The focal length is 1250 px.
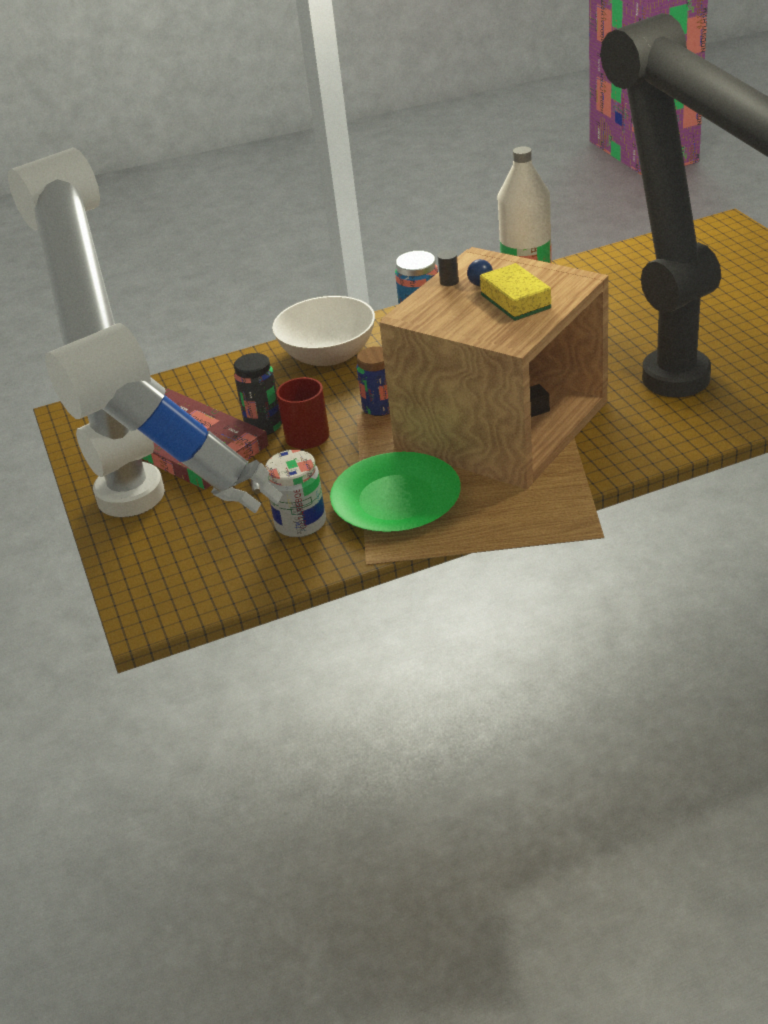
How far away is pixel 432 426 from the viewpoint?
6.205 feet

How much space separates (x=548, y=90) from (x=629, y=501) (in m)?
2.675

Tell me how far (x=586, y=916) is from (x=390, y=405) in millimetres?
892

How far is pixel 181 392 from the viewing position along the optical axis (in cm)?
216.9

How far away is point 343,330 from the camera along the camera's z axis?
2.251 meters

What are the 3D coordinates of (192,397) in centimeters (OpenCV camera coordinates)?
(-32.9, -19.7, 215.2)

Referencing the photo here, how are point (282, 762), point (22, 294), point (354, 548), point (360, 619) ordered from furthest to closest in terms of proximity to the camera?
point (22, 294)
point (360, 619)
point (282, 762)
point (354, 548)

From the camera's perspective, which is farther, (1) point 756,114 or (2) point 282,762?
(2) point 282,762

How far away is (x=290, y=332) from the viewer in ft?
7.320

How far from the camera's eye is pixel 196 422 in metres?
1.420

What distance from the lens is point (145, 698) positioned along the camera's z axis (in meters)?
2.543

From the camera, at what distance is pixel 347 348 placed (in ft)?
6.979

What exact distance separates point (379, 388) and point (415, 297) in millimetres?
184

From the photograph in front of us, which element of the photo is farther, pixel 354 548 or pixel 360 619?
pixel 360 619

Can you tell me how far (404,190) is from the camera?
4.372 metres

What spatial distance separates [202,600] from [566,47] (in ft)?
13.101

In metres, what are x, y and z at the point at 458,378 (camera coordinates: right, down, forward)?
(0.107, -0.192, 1.803)
